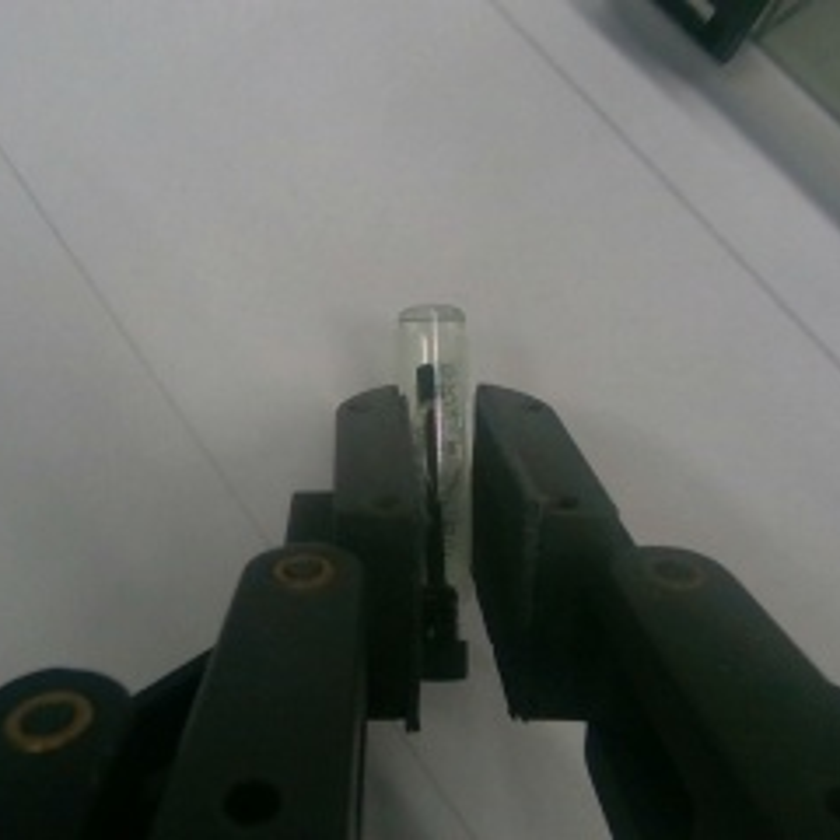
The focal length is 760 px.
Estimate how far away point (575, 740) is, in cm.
11.3
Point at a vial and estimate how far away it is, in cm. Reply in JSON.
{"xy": [432, 323], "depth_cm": 9.6}
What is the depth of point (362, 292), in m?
0.132
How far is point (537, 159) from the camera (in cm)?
13.6
